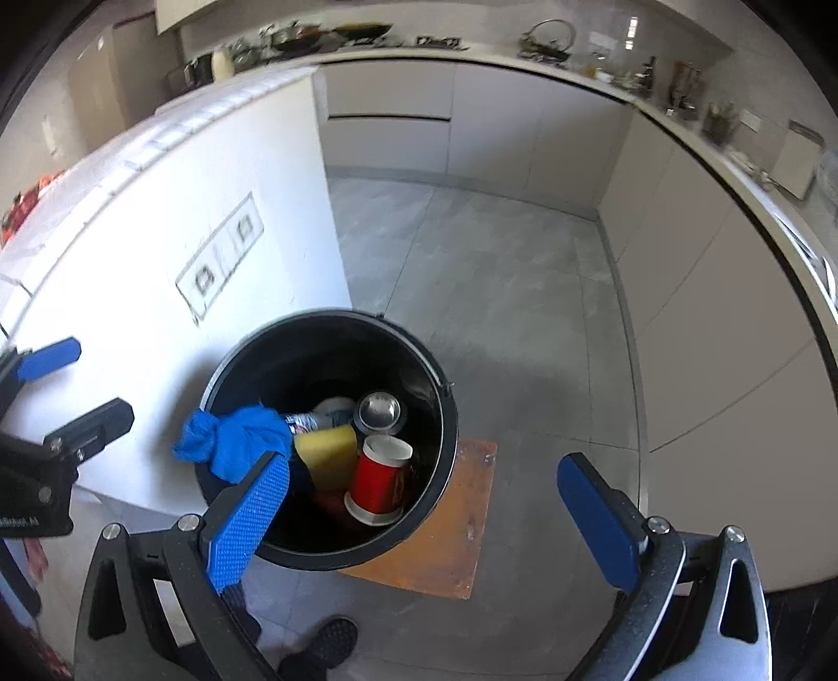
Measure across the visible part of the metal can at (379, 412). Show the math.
True span: about 5.7 cm
Endpoints: (354, 412), (405, 413)
Span in pixels = sqrt((405 - 354)^2 + (413 - 412)^2) = 51 px
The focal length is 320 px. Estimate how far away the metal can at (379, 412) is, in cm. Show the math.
Depth = focal length * true span / span in pixels = 320 * 5.7 / 51 = 35.8 cm
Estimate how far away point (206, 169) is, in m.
0.264
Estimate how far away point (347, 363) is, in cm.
36.0
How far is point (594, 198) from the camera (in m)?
1.402
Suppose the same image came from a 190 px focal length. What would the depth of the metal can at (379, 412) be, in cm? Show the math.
Depth = focal length * true span / span in pixels = 190 * 5.7 / 51 = 21.2 cm
